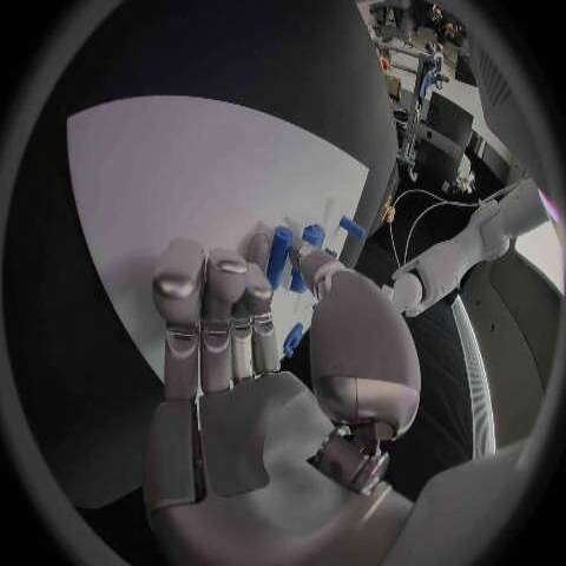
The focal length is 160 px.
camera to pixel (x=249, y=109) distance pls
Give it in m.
Looks like 0.072 m.

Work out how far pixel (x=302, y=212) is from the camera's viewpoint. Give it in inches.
Approximately 6.3 in.

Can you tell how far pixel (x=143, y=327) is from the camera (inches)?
Pixel (x=143, y=327) sits about 3.2 in away.

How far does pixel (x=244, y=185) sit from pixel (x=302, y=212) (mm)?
My estimate is 79 mm.

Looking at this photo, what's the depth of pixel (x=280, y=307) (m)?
Its depth is about 0.225 m.

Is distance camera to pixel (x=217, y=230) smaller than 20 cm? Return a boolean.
True

